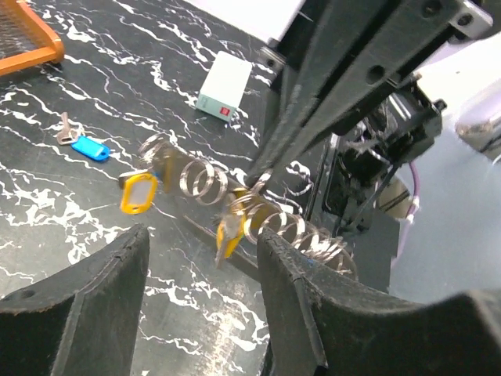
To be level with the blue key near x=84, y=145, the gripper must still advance 21.5 cm.
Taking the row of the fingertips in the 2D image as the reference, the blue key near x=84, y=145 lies above it.
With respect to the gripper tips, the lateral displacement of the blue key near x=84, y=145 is 14.2 cm left.
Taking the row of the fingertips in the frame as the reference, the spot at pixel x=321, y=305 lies below it.
